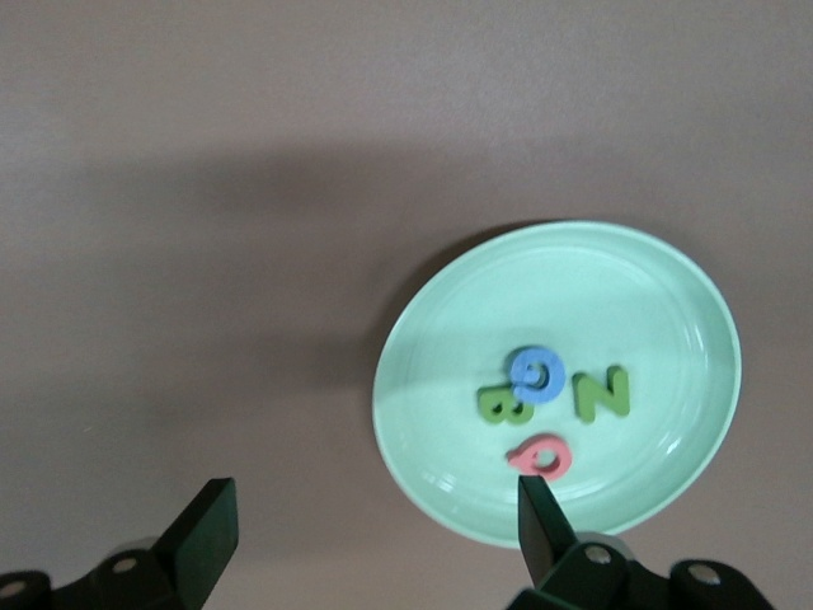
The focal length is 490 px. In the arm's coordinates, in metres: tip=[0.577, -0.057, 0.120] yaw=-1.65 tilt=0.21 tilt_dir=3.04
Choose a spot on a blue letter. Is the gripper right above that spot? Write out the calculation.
Blue letter: pixel (540, 371)
Where the gripper would land: (387, 360)
Offset right in the picture ≈ 0.085 m
Offset up in the picture ≈ -0.014 m
Picture right, in the arm's axes = (cos(yaw), sin(yaw)) = (cos(-1.65), sin(-1.65)) = (-0.079, -0.997)
Picture up, in the arm's axes = (-sin(yaw), cos(yaw)) = (0.997, -0.079)
Move = offset right * picture right + offset up * picture up = 0.085 * (-0.079, -0.997) + (-0.014) * (0.997, -0.079) = (-0.021, -0.084) m
New position = tip + move = (0.577, -0.057) + (-0.021, -0.084) = (0.556, -0.141) m
Length of the move = sqrt((-0.021)^2 + (-0.084)^2) = 0.087 m
Lined up (within 0.02 m)? 0.087 >= 0.02, so no
